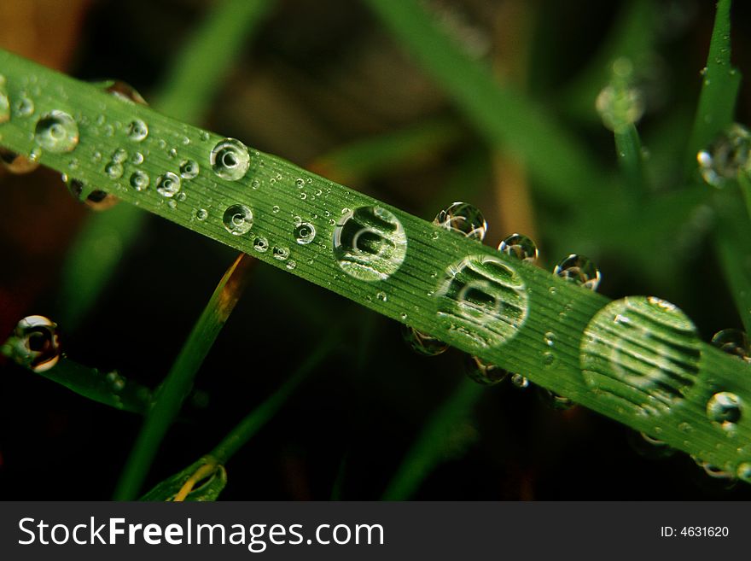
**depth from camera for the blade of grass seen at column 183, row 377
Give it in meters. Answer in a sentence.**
The distance between the lens and the blade of grass seen at column 183, row 377 is 0.032 meters.

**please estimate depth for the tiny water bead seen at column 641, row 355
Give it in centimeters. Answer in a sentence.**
The tiny water bead seen at column 641, row 355 has a depth from the camera of 2.9 centimeters.

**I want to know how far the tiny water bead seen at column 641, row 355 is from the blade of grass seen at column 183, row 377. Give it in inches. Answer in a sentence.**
The actual distance between the tiny water bead seen at column 641, row 355 and the blade of grass seen at column 183, row 377 is close to 0.6 inches.

